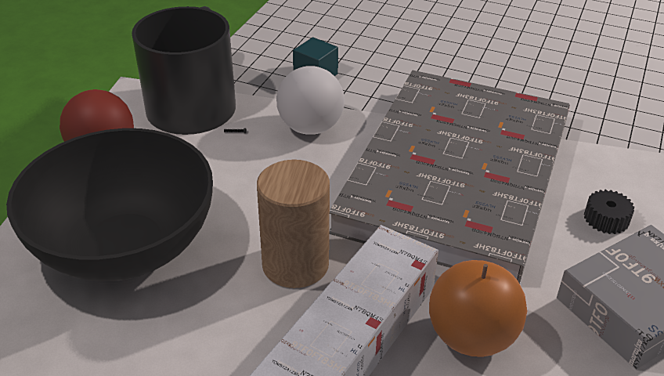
**Work out how much farther the block at (316, 56) lies from the camera than the gear at (608, 211) does.**
In this image, the block at (316, 56) is behind the gear at (608, 211) by roughly 134 millimetres.

**How far from the camera would you say the book at (456, 171) is?**
The distance from the camera to the book at (456, 171) is 600 millimetres.

**What's the camera depth reading for the mug at (185, 77)?**
Judging by eye, the mug at (185, 77) is 631 millimetres from the camera.

**From this vantage point, how far off is the spot at (105, 253)?**
Measured from the camera, the spot at (105, 253) is 554 millimetres away.

**Order the spot at (485, 206) and the spot at (569, 145) by distance to the camera: which is closest?**
The nearer to the camera, of the spot at (485, 206) and the spot at (569, 145), is the spot at (485, 206).

**The spot at (429, 368) closer than 910 millimetres to the lens? True or false?**
True

**What distance separates the spot at (478, 360) from the camera?**
The camera sees the spot at (478, 360) at a depth of 492 millimetres.

**Please estimate how far the mug at (185, 77) lies from the block at (316, 56).**
Straight-line distance, the mug at (185, 77) to the block at (316, 56): 133 millimetres.

